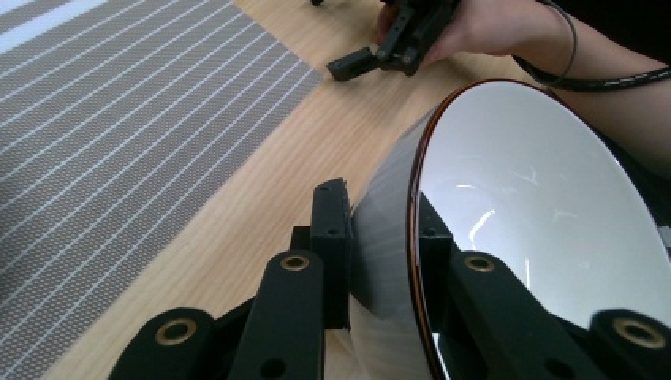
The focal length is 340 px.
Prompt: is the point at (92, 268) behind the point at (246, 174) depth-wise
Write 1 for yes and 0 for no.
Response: 0

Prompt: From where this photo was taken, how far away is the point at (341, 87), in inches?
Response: 12.2 inches

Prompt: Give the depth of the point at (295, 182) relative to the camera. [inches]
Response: 10.2 inches

